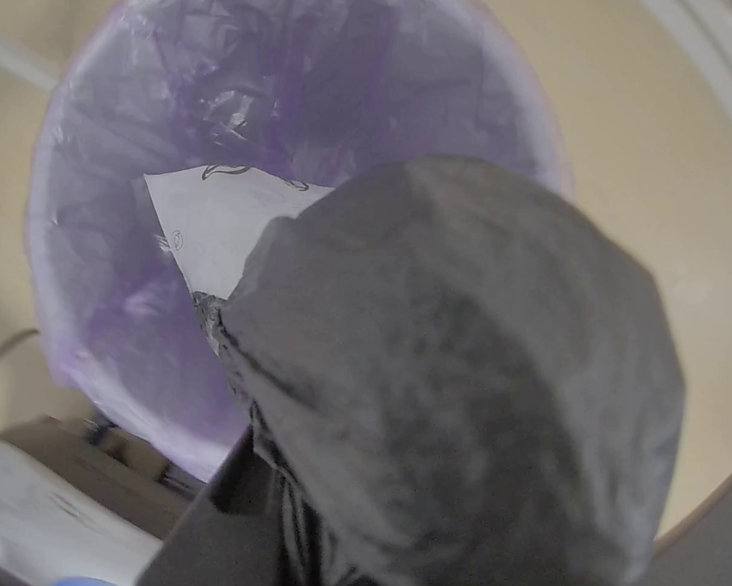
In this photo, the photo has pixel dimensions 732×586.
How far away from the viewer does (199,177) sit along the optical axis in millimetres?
136

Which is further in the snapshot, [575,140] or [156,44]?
[575,140]

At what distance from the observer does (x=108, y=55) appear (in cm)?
8.4

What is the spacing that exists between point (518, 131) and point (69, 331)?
224 mm

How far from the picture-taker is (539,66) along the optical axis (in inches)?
13.34

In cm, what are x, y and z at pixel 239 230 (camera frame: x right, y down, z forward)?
(-5.5, -2.6, 12.7)

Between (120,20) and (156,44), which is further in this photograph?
(156,44)

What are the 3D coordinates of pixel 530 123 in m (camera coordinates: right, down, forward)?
(0.075, -0.069, 0.119)

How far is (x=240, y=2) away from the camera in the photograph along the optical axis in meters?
0.10

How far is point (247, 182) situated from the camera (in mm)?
140

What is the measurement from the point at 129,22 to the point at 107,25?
0.01m

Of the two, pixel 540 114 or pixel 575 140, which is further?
pixel 575 140

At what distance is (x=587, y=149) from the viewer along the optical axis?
0.37 metres

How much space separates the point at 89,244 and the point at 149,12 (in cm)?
11.8

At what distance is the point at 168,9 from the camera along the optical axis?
0.09 meters

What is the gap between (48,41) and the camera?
8.87 inches

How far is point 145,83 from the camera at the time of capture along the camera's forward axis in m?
0.11

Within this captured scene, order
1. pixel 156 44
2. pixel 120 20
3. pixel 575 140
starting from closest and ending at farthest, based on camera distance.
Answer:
pixel 120 20 → pixel 156 44 → pixel 575 140

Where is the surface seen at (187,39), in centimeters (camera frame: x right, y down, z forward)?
(-8.5, -12.3, 10.6)

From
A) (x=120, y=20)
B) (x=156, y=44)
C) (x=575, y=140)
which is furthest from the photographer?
(x=575, y=140)

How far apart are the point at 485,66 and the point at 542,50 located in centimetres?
36.7

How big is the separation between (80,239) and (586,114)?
22.10 inches

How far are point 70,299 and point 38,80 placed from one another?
1.235 ft
